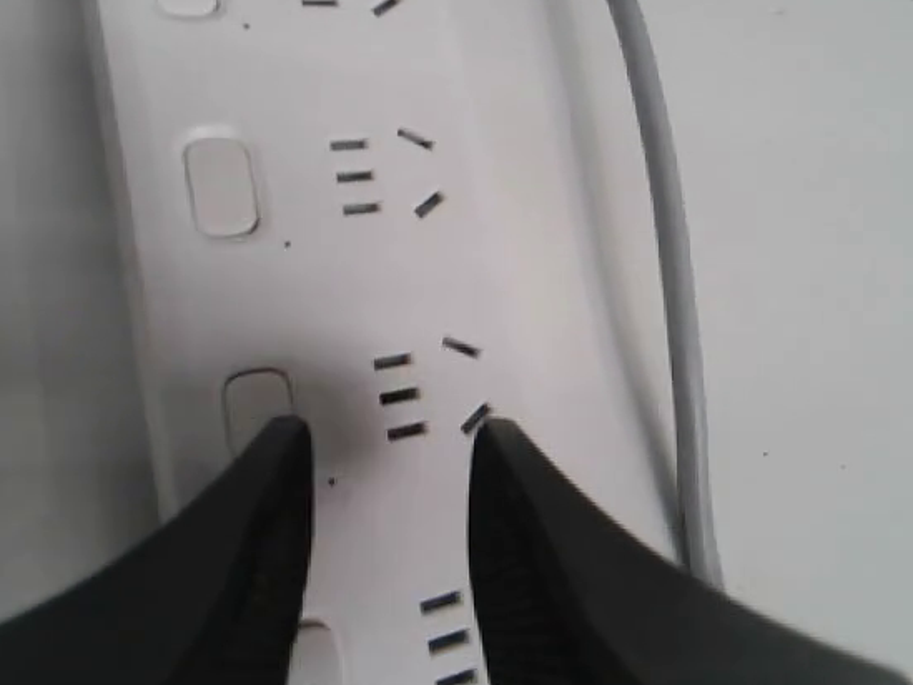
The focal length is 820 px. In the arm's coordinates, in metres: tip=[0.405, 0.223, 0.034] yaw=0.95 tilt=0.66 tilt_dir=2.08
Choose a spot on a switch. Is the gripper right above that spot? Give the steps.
Switch: pixel (250, 398)
Where the gripper would land: (346, 512)
Gap right in the image ≈ -0.017 m
Gap up in the image ≈ 0.019 m
Image right, in the arm's axes = (cos(yaw), sin(yaw)) = (cos(0.95), sin(0.95)) = (0.582, 0.813)
Image up, in the arm's axes = (-sin(yaw), cos(yaw)) = (-0.813, 0.582)
Move = gap right × image right + gap up × image up = -0.017 × (0.582, 0.813) + 0.019 × (-0.813, 0.582) = (-0.025, -0.003) m
Target = tip + move = (0.405, 0.223) + (-0.025, -0.003) = (0.380, 0.220) m
Length of the move = √((-0.025)² + (-0.003)²) = 0.025 m
Lined up (within 0.02 m)? 0.025 ≥ 0.02, so no
